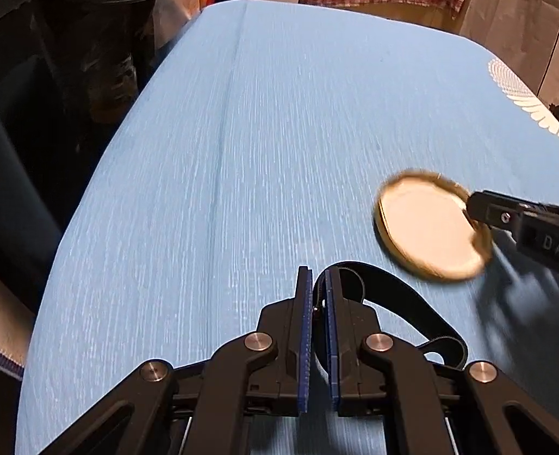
If I'm looking through this camera, how far away is the surface at (151, 176)? (Unit: centimetres) Leave out the unit.
19.0
how far is the surface at (177, 310) from the surface at (240, 22) in real life
(Unit: centimetres) Leave out the unit.
34.0
which one closer to camera, the surface at (215, 171) or the surface at (304, 273)?
surface at (304, 273)
Tell me the distance between the camera and the surface at (521, 147). (Unit: centimetres) Leave out the unit.
25.4
the surface at (340, 235) further from lens than the surface at (177, 310)
yes
I need the actual distance from the surface at (521, 147) to the surface at (304, 273), not the on-screen one. (Unit: centimetres) Leave out the unit.
27.8
How far does the camera sit from the surface at (240, 22)? (Unit: centimetres) Leave out the unit.
34.2
